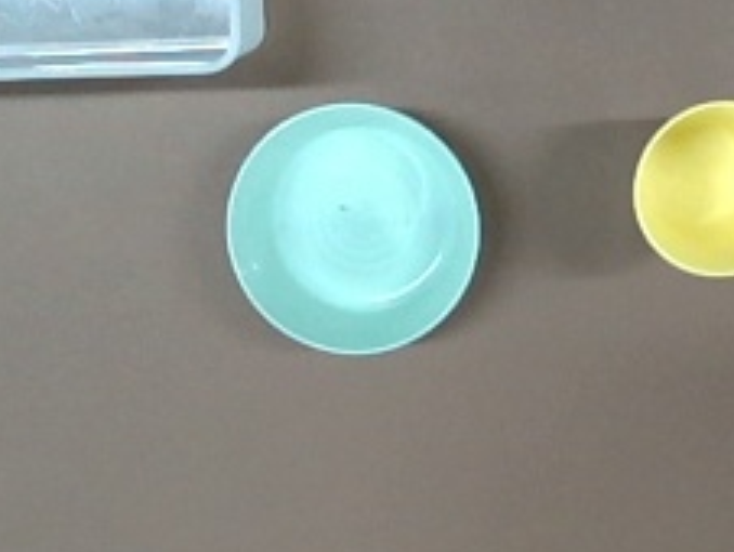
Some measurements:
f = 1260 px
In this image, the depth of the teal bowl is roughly 63.5 cm.
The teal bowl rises 2.2 cm from the work surface.
